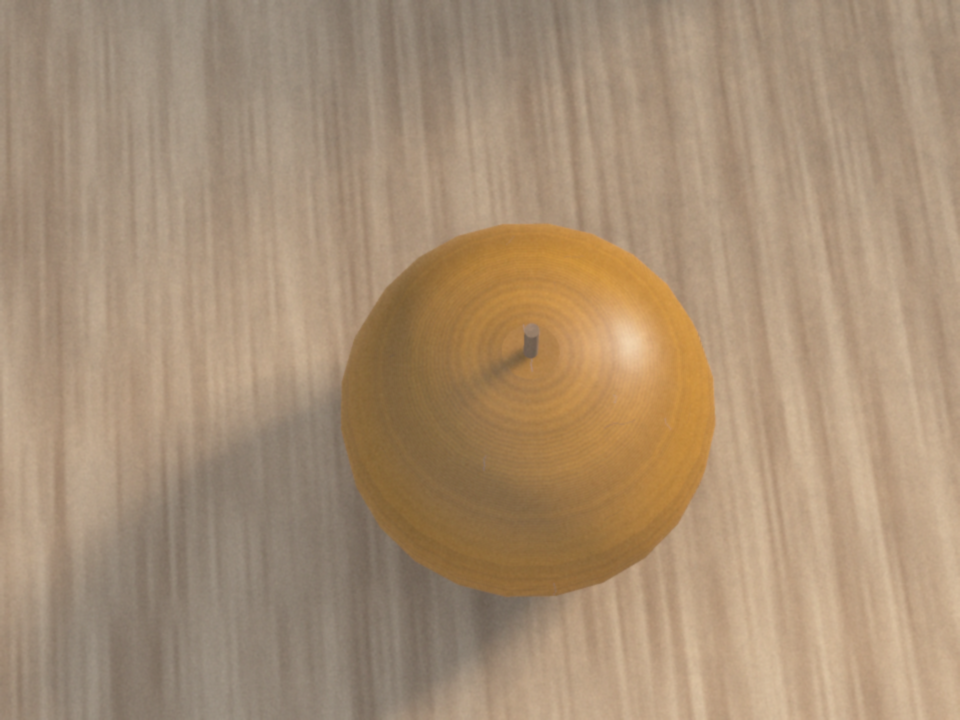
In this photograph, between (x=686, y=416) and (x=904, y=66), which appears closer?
(x=686, y=416)

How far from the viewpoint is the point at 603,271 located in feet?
1.143

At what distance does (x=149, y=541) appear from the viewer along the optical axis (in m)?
0.392

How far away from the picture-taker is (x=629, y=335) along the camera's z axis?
34.2cm

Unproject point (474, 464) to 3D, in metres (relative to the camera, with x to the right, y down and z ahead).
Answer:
(-0.001, 0.018, 0.336)

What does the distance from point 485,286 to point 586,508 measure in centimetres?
4.2

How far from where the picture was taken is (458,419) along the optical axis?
33.7 centimetres

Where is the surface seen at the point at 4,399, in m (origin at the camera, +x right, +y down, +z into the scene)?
(-0.096, 0.008, 0.402)

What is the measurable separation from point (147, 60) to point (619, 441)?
0.153m

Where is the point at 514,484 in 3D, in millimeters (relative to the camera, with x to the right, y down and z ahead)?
(6, 21, 336)

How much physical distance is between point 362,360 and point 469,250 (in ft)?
0.090

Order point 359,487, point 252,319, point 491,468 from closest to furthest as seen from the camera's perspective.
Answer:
point 491,468 < point 359,487 < point 252,319

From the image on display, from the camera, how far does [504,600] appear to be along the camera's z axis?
0.388 m

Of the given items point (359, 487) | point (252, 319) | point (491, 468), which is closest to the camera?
point (491, 468)

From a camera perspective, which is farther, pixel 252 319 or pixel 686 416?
pixel 252 319

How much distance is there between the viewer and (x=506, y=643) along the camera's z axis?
1.263 ft

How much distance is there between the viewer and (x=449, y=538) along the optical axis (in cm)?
34.5

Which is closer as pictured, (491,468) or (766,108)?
(491,468)

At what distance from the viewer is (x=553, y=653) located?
384 mm

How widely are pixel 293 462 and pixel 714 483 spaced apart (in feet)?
0.277

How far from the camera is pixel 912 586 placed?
388mm

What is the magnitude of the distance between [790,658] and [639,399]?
0.246 ft

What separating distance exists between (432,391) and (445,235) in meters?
0.081
